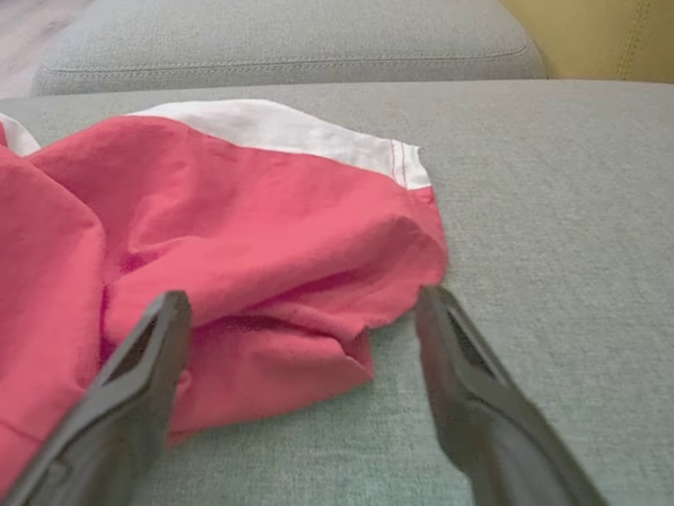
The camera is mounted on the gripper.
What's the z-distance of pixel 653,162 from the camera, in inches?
The camera is 12.0 inches from pixel 653,162.
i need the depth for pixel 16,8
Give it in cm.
Pixel 16,8 sits about 203.7 centimeters away.
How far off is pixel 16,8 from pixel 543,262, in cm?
~242.1 centimeters
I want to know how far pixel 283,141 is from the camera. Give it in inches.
About 9.8 inches.
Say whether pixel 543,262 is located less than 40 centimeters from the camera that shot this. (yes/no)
yes
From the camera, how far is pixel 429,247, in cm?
That's 21.4 centimeters.
